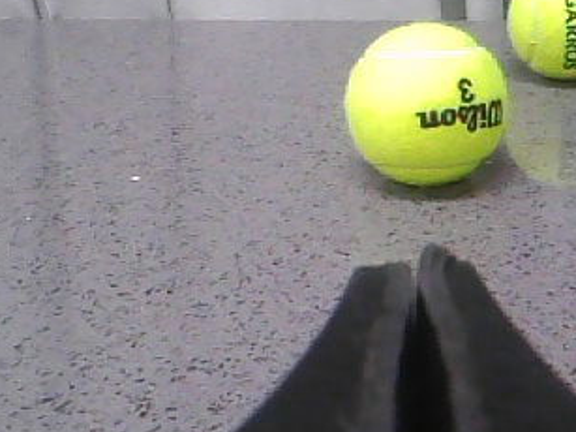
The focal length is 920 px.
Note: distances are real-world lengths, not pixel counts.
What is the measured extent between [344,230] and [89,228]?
4.04 inches

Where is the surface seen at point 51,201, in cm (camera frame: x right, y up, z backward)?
(-9.9, 0.7, -41.3)

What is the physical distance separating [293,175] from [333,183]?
0.069ft

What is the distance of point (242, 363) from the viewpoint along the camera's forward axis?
29.1 cm

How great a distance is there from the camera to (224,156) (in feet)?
1.453

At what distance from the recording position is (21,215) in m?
0.404

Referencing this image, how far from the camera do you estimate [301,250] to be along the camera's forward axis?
13.86 inches

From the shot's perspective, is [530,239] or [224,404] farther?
[530,239]

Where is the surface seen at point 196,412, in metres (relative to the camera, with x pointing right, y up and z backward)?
(-0.025, -0.054, -0.273)

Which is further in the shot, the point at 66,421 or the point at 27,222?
the point at 27,222

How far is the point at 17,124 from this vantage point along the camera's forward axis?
1.662ft

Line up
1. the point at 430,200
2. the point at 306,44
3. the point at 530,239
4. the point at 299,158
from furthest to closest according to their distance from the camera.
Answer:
1. the point at 306,44
2. the point at 299,158
3. the point at 430,200
4. the point at 530,239

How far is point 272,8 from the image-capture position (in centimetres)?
66.6

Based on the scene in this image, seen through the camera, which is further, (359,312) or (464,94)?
(464,94)

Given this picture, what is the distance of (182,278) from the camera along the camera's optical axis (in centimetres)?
34.2

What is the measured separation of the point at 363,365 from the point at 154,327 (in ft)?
0.753

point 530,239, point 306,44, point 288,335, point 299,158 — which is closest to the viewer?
point 288,335

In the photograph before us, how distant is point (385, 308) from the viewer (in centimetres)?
10.4

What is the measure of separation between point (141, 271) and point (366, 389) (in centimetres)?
26.9

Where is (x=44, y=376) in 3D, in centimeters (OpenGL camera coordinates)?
(-7.2, -4.7, -29.7)

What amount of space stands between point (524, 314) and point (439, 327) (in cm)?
20.9

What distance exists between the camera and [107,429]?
0.889 feet
